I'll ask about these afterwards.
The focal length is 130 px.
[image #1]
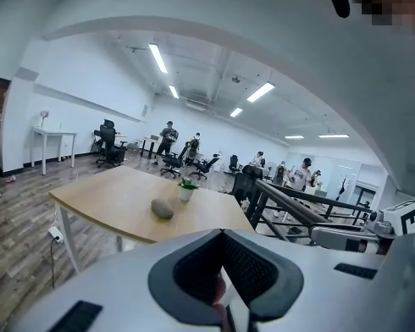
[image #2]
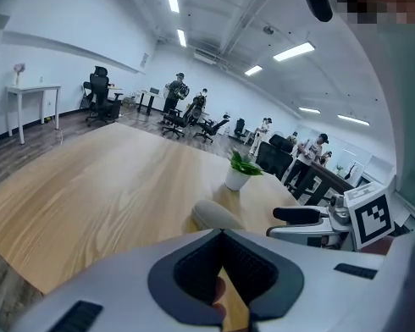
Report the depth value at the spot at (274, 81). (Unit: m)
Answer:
About 4.59 m
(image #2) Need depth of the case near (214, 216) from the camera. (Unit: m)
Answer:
About 0.31 m
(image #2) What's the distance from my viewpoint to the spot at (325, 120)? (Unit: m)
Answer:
About 4.15 m
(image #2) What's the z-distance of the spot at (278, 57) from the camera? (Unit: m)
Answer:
About 2.11 m
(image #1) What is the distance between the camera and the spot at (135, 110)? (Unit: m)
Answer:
About 4.60 m
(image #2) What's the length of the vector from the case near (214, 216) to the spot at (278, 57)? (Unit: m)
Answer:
About 3.52 m
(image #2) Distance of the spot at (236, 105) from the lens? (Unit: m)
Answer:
About 5.31 m
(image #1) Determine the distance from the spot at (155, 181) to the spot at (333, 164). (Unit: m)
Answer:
About 5.97 m
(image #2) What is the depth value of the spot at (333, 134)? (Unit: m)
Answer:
About 3.73 m
